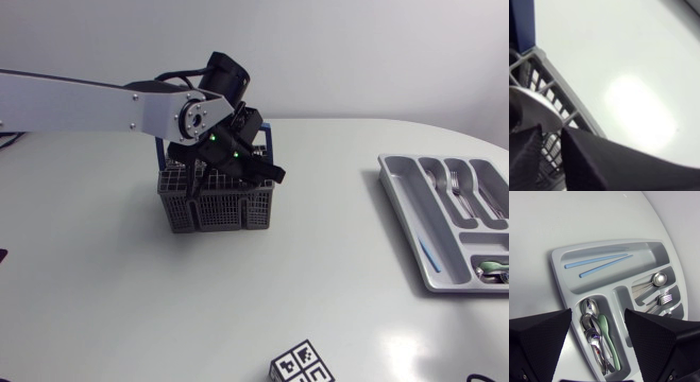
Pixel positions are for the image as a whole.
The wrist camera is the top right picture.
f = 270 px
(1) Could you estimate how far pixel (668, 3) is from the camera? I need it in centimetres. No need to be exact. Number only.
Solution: 36
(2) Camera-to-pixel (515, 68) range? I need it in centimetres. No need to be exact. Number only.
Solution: 13
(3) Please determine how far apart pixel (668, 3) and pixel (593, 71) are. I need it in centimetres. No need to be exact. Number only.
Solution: 17
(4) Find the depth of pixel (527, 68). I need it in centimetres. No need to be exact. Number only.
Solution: 14
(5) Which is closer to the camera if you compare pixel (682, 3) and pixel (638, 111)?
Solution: pixel (638, 111)
